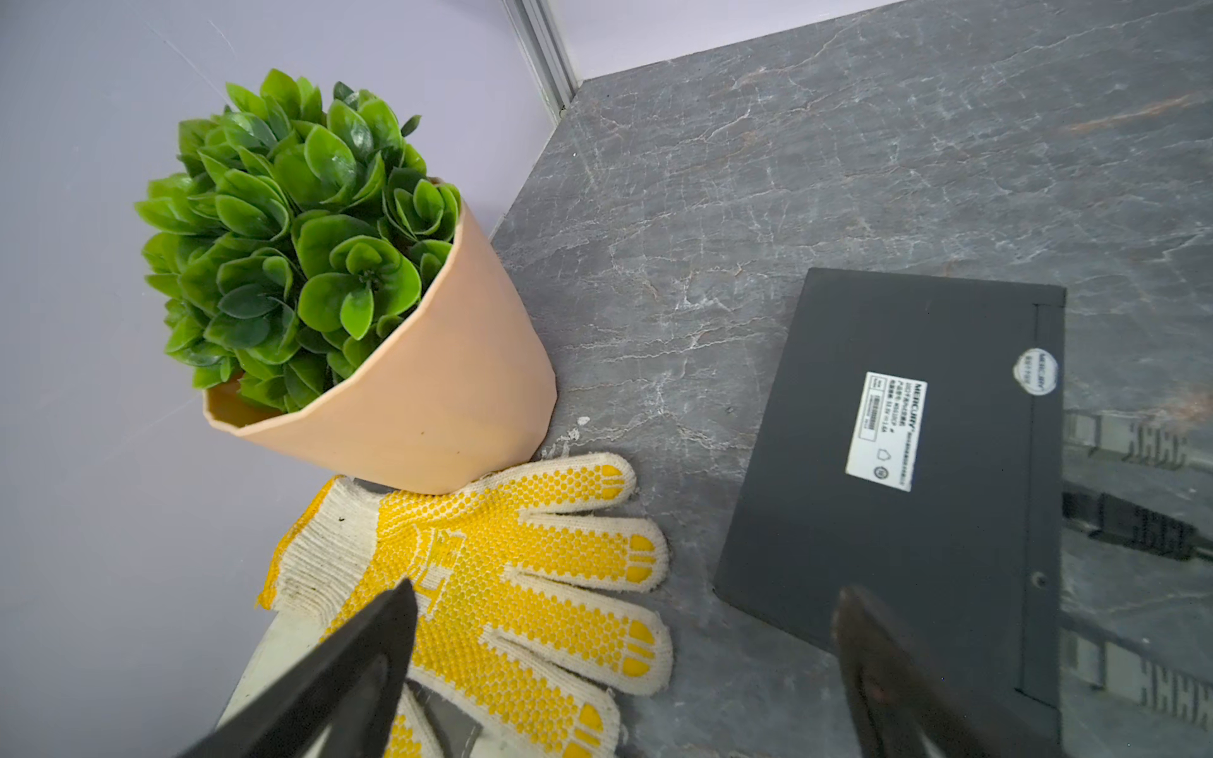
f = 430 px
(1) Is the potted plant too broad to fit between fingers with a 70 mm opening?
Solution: Yes.
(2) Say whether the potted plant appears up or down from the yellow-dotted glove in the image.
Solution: Up.
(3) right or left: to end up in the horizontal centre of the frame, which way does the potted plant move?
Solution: Right.
